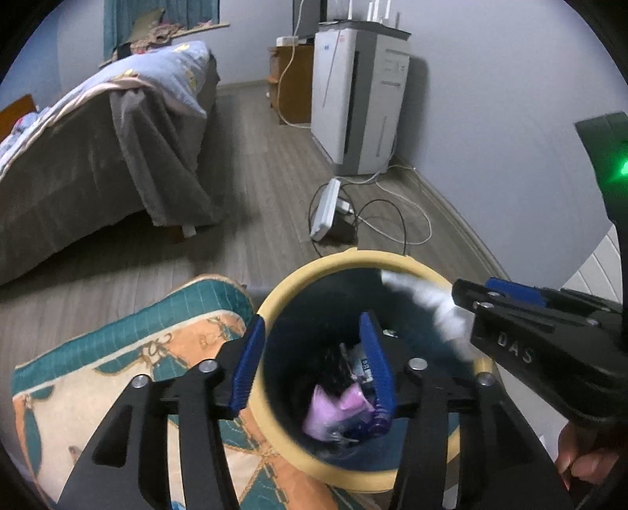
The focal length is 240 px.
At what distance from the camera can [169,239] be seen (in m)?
0.643

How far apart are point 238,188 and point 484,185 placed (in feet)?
2.651

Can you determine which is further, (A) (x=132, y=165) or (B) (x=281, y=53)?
(B) (x=281, y=53)

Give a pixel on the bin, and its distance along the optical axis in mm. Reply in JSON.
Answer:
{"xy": [314, 275], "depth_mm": 266}

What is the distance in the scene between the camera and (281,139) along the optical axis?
1.114m

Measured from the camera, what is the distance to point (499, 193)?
49.4 cm

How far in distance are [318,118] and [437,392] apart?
3.525 feet

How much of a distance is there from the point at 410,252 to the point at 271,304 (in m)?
0.530

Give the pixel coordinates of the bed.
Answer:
[79,177]

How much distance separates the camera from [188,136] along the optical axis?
2.049 ft

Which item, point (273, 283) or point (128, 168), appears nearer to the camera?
point (128, 168)

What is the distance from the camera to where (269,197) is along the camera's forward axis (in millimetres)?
782

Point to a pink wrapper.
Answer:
(338, 408)

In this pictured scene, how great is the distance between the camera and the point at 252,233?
2.203ft

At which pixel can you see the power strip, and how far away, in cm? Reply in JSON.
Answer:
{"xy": [326, 210], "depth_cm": 64.9}

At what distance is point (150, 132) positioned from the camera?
379 mm

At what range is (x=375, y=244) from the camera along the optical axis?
666 millimetres

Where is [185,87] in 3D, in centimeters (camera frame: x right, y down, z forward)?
(-34.4, -45.6, 45.2)

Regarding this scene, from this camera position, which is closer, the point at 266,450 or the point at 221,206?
the point at 266,450

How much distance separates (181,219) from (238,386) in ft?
2.050

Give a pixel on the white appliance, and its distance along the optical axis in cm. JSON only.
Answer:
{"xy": [359, 102], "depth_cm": 66.9}

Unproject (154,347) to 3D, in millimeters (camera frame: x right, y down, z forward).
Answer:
(-179, 99, 214)
